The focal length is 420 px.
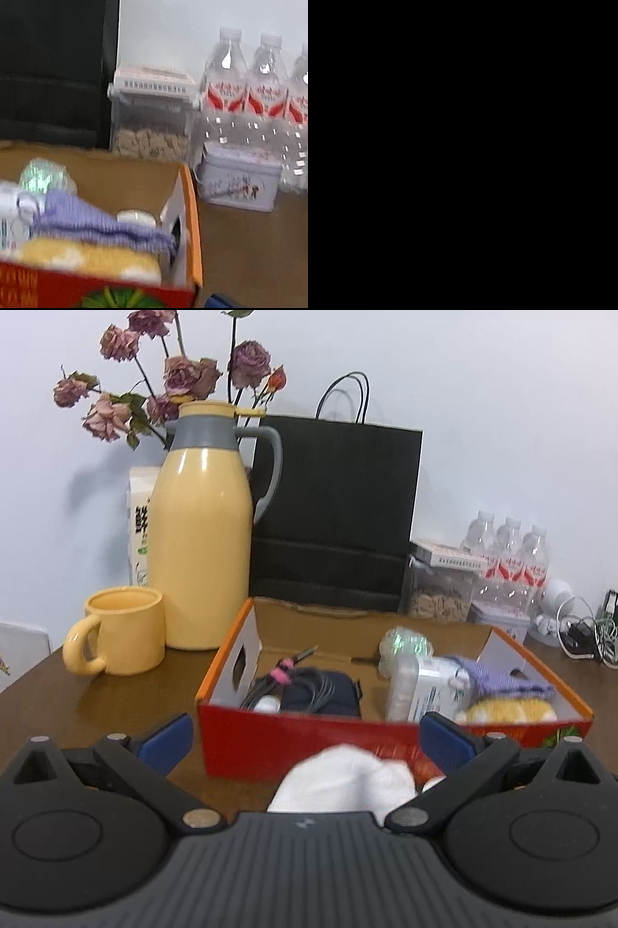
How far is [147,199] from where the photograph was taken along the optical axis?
442mm

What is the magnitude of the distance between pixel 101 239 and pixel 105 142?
317mm

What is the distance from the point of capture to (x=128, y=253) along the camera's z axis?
0.259 meters

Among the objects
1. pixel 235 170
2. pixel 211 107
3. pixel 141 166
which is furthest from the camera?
pixel 211 107

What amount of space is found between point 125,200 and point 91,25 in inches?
9.14

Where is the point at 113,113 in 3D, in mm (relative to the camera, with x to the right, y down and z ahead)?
(-51, -53, 536)

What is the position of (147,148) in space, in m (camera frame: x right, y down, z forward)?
(-0.008, -0.007, 0.536)

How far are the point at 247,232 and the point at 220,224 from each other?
0.110 feet

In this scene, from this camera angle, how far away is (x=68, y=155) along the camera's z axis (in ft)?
1.408

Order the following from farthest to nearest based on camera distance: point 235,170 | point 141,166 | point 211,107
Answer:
1. point 211,107
2. point 235,170
3. point 141,166

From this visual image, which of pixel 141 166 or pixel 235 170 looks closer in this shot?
pixel 141 166

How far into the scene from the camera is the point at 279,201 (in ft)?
1.917

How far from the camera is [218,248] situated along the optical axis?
42.0cm

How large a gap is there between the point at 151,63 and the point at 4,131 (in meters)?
0.246

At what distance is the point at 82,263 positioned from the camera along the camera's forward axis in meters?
0.240

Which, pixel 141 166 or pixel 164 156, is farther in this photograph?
pixel 164 156

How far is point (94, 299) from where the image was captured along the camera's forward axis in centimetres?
21.8

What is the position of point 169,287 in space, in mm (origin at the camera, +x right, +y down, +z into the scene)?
(10, 70, 216)

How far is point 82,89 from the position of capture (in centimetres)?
53.8

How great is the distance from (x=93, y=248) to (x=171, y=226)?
136mm

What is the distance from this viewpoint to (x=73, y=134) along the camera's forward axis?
554 mm

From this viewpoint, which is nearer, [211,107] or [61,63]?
[61,63]

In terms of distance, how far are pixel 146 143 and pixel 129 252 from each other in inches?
11.21
